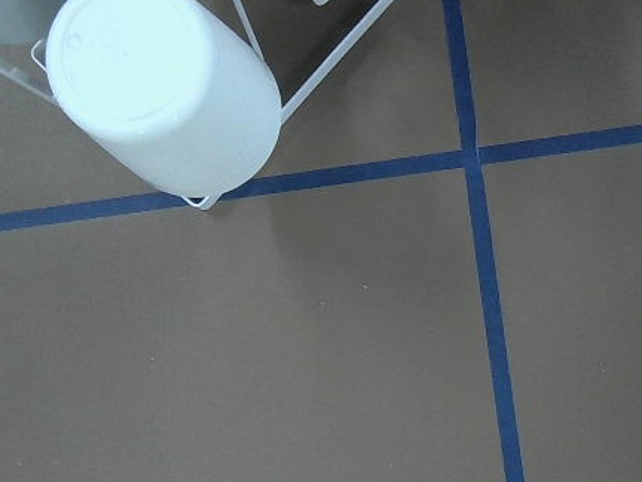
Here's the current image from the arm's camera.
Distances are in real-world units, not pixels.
[INFO] the spot at pixel 31,216 to the spot at pixel 135,95 dist: 21 cm.
[INFO] camera depth of the spot at pixel 113,43: 24 cm.
[INFO] range to the spot at pixel 135,95: 23 cm.
[INFO] the spot at pixel 234,134 vs the spot at pixel 31,216 farther: The spot at pixel 31,216.
[INFO] straight-line distance the spot at pixel 445,427 to the spot at pixel 28,375: 24 cm.
[INFO] true distance the spot at pixel 495,55 to the spot at pixel 113,43: 22 cm.
[INFO] the spot at pixel 495,55 camera range: 38 cm.
[INFO] the spot at pixel 445,427 depth estimate: 37 cm.
